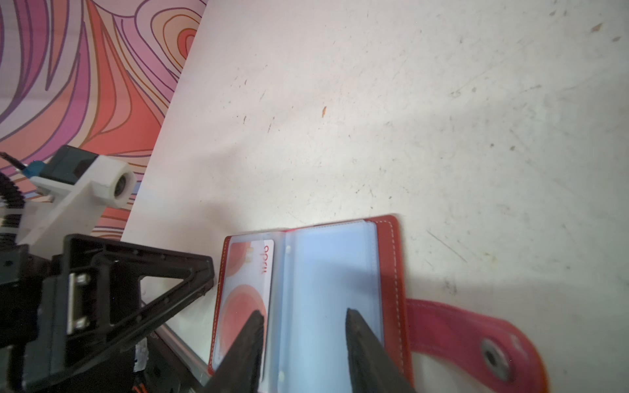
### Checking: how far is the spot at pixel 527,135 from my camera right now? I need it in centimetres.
10.3 centimetres.

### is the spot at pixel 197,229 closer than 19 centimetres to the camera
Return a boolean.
False

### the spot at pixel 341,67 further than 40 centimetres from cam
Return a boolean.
False

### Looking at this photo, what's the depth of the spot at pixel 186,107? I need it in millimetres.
421 millimetres.

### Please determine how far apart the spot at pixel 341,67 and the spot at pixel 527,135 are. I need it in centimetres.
13.8 centimetres.

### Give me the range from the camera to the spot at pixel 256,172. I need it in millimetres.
223 millimetres.

